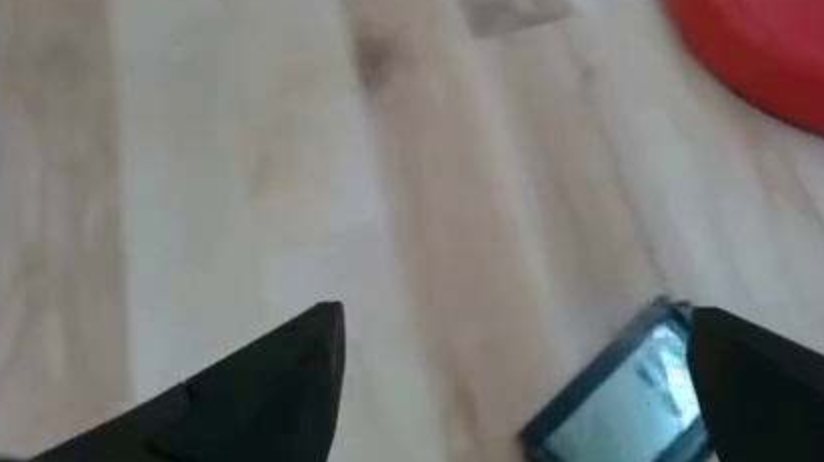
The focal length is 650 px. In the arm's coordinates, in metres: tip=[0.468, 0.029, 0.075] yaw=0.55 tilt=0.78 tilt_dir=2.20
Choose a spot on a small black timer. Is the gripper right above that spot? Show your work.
Small black timer: pixel (615, 447)
Where the gripper would land: (519, 407)
Offset right in the image ≈ 0.024 m
Offset up in the image ≈ -0.012 m
Image right, in the arm's axes = (cos(yaw), sin(yaw)) = (cos(0.55), sin(0.55)) = (0.853, 0.523)
Image up, in the arm's axes = (-sin(yaw), cos(yaw)) = (-0.523, 0.853)
Move = offset right × image right + offset up × image up = 0.024 × (0.853, 0.523) + (-0.012) × (-0.523, 0.853) = (0.027, 0.002) m
Goal = tip + move = (0.468, 0.029) + (0.027, 0.002) = (0.495, 0.031) m
Length of the move = √(0.027² + 0.002²) = 0.027 m
Lined up (within 0.02 m)? 0.027 ≥ 0.02, so no
